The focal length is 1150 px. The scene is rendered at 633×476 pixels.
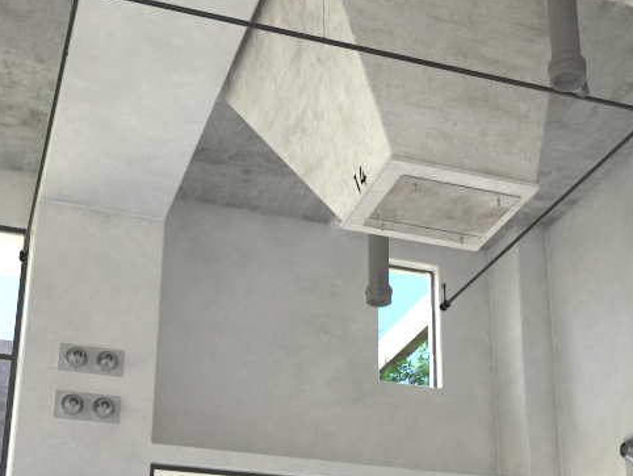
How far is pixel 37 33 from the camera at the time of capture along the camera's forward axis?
464 inches

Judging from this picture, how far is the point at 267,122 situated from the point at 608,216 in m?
5.11

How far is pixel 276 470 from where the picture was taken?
1259cm

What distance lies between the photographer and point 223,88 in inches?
455

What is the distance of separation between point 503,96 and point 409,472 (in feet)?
18.3

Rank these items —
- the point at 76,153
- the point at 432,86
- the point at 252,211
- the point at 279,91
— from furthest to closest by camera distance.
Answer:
the point at 252,211 → the point at 76,153 → the point at 279,91 → the point at 432,86

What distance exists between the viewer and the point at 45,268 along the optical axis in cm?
1281

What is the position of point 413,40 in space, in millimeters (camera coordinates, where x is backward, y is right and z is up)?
(-8952, 736, 1475)

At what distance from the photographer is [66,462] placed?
11930 millimetres

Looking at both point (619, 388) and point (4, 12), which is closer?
point (4, 12)

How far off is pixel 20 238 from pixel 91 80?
19.3 m

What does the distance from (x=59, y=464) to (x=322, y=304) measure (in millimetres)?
4137

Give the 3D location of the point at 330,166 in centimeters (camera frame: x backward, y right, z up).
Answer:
(-943, 12, 56)

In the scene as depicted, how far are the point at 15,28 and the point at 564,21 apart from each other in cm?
632

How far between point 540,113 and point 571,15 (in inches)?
70.4

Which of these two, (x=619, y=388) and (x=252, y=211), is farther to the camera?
(x=252, y=211)

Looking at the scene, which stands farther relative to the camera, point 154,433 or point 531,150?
point 154,433

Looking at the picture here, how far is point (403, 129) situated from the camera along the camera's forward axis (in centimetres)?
856

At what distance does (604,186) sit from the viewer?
1397 cm

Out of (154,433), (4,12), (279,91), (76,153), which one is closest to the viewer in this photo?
(279,91)

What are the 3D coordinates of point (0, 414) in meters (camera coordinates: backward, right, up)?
(-31.94, -8.71, -4.89)

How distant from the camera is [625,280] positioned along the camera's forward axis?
1312 cm

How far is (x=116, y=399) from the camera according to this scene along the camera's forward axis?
12391mm
